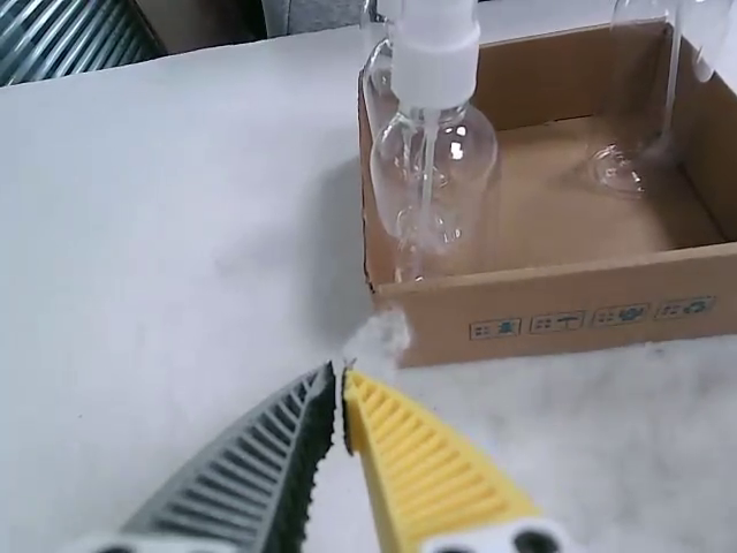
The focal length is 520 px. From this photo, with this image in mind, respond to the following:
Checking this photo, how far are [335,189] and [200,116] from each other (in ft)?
0.406

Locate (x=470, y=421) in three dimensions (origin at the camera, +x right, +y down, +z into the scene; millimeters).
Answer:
(37, 53, 191)

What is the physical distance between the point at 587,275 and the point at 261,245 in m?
0.157

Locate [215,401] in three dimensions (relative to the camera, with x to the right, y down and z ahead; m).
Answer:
(-0.062, 0.050, 0.210)

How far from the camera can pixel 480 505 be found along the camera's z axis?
0.286 ft

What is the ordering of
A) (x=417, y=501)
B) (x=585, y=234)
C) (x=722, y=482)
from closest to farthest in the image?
(x=417, y=501) < (x=722, y=482) < (x=585, y=234)

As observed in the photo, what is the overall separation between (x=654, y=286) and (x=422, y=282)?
78 millimetres

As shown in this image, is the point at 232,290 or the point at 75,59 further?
the point at 75,59

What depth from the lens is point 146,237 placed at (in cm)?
27.6

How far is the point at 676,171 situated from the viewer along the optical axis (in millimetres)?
256

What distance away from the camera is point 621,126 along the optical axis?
0.277 meters

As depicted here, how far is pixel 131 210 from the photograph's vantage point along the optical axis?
0.956ft

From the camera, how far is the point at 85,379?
225 mm

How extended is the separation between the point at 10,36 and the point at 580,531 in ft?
2.482

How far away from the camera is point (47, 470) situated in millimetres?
201

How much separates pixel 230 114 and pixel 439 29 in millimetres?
242

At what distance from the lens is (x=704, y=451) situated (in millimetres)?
176

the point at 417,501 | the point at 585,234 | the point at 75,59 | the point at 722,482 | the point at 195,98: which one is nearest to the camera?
the point at 417,501

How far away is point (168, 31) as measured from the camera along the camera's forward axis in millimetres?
930

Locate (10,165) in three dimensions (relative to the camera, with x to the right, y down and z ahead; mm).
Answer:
(-231, -72, 335)

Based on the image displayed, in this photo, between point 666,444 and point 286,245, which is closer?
point 666,444

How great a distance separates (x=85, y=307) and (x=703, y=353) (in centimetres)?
26.9
